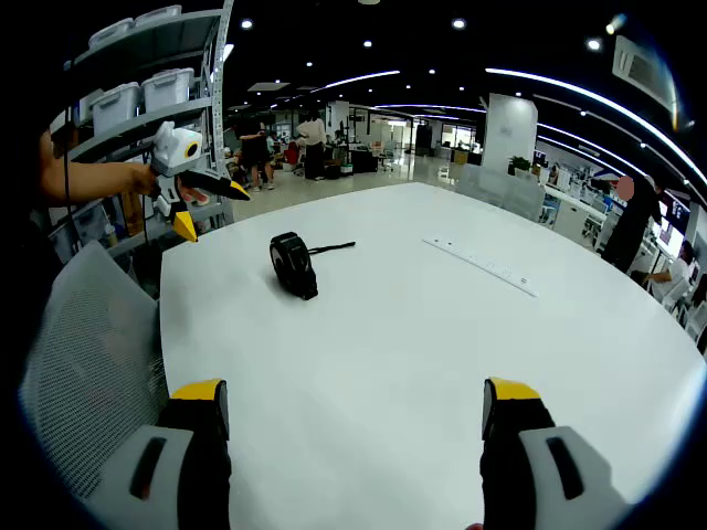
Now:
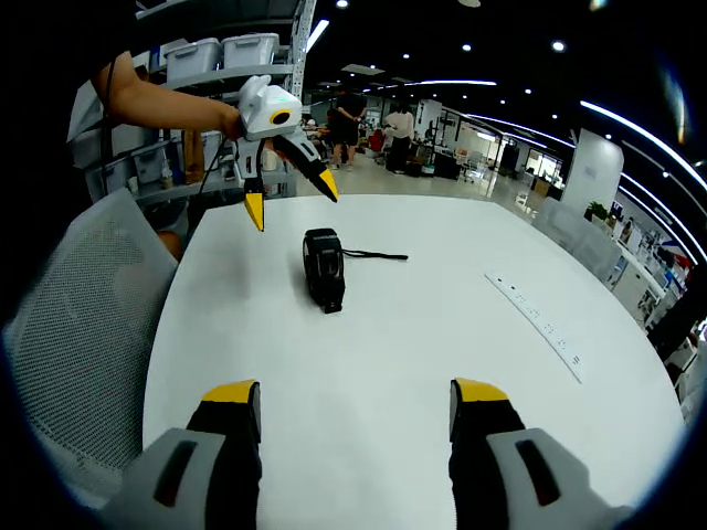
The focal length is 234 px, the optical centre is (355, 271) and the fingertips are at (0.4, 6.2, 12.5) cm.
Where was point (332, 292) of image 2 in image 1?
[308, 281]
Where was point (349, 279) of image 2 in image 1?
[316, 269]
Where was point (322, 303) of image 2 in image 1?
[300, 293]
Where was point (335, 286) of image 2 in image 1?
[308, 276]
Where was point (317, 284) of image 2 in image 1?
[293, 278]
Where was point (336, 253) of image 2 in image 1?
[302, 248]
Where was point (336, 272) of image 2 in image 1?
[306, 264]
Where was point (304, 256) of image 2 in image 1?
[273, 261]
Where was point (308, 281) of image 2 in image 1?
[282, 280]
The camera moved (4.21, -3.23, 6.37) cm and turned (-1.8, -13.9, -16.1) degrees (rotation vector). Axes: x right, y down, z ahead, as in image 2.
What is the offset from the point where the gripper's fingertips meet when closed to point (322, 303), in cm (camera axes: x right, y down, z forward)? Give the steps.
Same point in image 1: (300, 293)
Lens distortion: small
With the camera's turn undone = (300, 293) rotated by (1.8, 13.9, 16.1) degrees = (354, 277)
Parallax in x = 354 - 322 = 32 px
Pixels from centre = 354 - 355 = -1 px
Depth = (focal length * move right - pixels from centre * move ahead) / parallax = (234 * 4.21 - (-1) * 6.37) / 32 = (985.14 - (-6.37)) / 32 = 991.51 / 32 = 31.0 cm
Right of the camera = (x - centre x) * depth / focal length = (322 - 355) * 31.0 / 234 = -4.4 cm
Down from the camera = (y - centre y) * depth / focal length = (303 - 271) * 31.0 / 234 = 4.2 cm
From the fingertips = (right, down, depth) - fingertips = (-4.4, 4.2, 31.0) - (0.4, 6.2, 12.5) = (-4.8, -2.0, 18.5) cm
If I closed now, would that point be between the fingertips? no
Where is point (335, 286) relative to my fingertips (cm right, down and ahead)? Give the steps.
Same point in image 1: (308, 276)
Lens distortion: small
With the camera's turn undone = (308, 276) rotated by (1.8, 13.9, 16.1) degrees = (366, 264)
Parallax in x = 366 - 335 = 31 px
Pixels from centre = 366 - 355 = 11 px
Depth = (focal length * move right - pixels from centre * move ahead) / parallax = (234 * 4.21 - 11 * 6.37) / 31 = (985.14 - 70.07) / 31 = 915.07 / 31 = 29.5 cm
Right of the camera = (x - centre x) * depth / focal length = (335 - 355) * 29.5 / 234 = -2.5 cm
Down from the camera = (y - centre y) * depth / focal length = (286 - 271) * 29.5 / 234 = 1.9 cm
From the fingertips = (right, down, depth) - fingertips = (-2.5, 1.9, 29.5) - (0.4, 6.2, 12.5) = (-2.9, -4.3, 17.0) cm
If I closed now, would that point be between the fingertips? no
